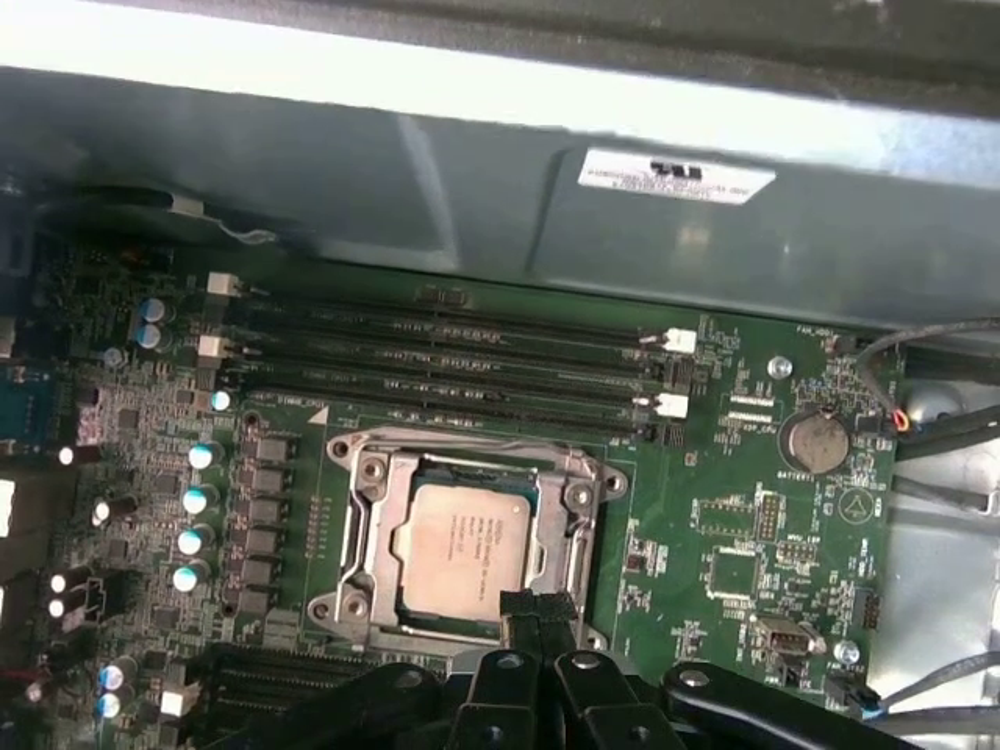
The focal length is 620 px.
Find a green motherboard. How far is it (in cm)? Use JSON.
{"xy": [730, 428], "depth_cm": 21.5}
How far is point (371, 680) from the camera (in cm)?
10.8
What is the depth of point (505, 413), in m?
0.21
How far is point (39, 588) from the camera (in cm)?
21.0
